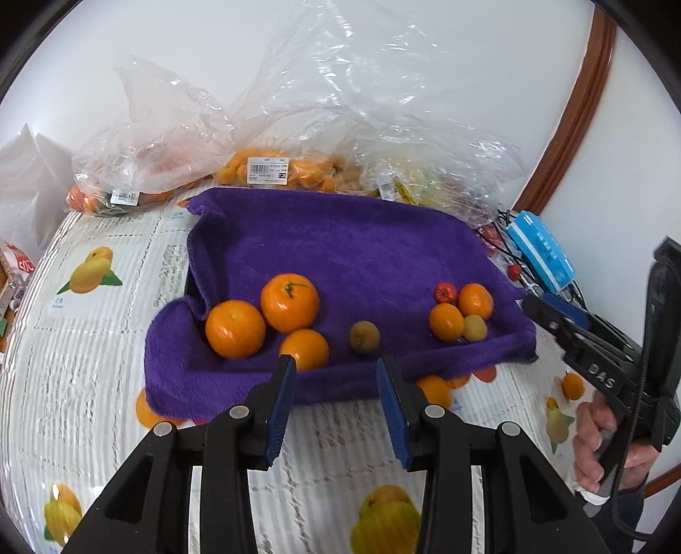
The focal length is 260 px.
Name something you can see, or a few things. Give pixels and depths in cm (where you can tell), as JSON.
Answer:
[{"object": "yellow-green fruit", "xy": [475, 328], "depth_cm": 22.6}, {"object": "purple towel", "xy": [341, 247], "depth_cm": 27.9}, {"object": "fruit-print tablecloth", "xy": [94, 341]}, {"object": "small red fruit", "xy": [445, 293], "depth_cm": 25.1}, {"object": "small green-brown fruit", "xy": [364, 337], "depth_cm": 19.0}]

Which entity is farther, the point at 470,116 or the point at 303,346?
the point at 470,116

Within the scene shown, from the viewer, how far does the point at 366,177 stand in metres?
0.313

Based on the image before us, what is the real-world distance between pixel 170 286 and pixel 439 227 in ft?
1.092

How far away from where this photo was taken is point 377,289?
0.253 metres

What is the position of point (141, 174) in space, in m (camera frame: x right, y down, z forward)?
(-0.219, -0.136, 0.209)

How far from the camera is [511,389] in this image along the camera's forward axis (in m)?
0.221

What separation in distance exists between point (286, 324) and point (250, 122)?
0.610ft

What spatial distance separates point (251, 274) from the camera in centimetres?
22.6

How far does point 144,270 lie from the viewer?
0.199 m

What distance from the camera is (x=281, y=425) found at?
0.075m

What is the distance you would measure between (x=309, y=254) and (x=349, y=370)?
0.139 meters

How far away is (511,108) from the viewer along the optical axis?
357mm

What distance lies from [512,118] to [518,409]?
57.1cm

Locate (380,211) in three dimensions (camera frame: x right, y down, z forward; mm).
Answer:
(55, -104, 309)

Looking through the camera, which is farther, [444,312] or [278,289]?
[444,312]

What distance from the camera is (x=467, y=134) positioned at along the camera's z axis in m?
0.196
